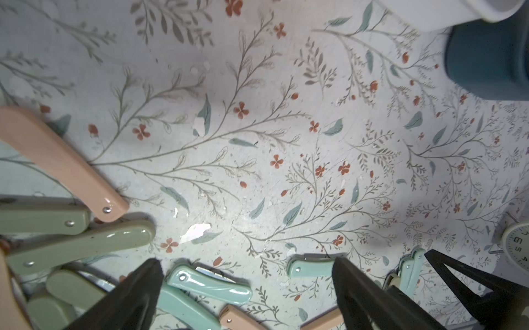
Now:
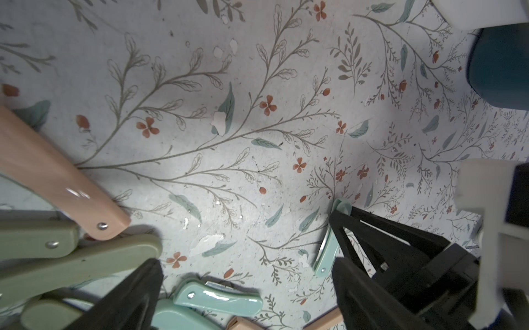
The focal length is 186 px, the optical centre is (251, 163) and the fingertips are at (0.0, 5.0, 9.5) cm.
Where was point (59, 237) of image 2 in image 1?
[75, 217]
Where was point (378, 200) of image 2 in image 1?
[366, 196]
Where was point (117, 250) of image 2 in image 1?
[118, 231]
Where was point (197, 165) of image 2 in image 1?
[182, 162]
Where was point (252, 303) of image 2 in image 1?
[243, 292]
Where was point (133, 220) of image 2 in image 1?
[131, 208]
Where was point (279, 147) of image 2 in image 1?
[255, 145]
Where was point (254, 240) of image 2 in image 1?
[239, 231]
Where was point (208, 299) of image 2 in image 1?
[199, 284]
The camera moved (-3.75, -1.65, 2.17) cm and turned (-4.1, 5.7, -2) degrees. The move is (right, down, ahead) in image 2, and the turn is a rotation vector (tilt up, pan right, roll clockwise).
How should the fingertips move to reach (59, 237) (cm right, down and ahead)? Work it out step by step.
Match in image 1: (75, 217)
Lens distortion: small
Without the rotation = (75, 217) rotated by (4.1, -5.7, 2) degrees = (38, 201)
Disparity in y = 201 - 237 = -36 px
Pixels from centre = 201 - 163 = 38 px
Depth = (focal length · move down - pixels from centre · move ahead) / disparity = (186 · (-1.65) - 38 · 2.17) / (-36) = (-306.9 - 82.46) / (-36) = -389.36 / (-36) = 10.8 cm
Right of the camera ≈ -11.2 cm
Down from the camera ≈ 4.0 cm
Offset = (right, down, depth) - fingertips = (-11.2, 4.0, 10.8) - (0.0, 5.0, 9.5) = (-11.2, -1.0, 1.3) cm
Between the fingers? no
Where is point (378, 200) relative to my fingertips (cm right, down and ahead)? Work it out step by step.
Match in image 1: (366, 196)
Lens distortion: small
Without the rotation = (366, 196) rotated by (4.1, -5.7, 2) degrees = (340, 184)
Disparity in x = 340 - 378 = -38 px
Pixels from centre = 340 - 251 = 89 px
Depth = (focal length · move right - pixels from centre · move ahead) / disparity = (186 · (-3.75) - 89 · 2.17) / (-38) = (-697.5 - 193.13) / (-38) = -890.63 / (-38) = 23.4 cm
Right of the camera ≈ 16.0 cm
Down from the camera ≈ 4.4 cm
Offset = (right, down, depth) - fingertips = (16.0, 4.4, 23.4) - (0.0, 5.0, 9.5) = (16.0, -0.6, 13.9) cm
Between the fingers? no
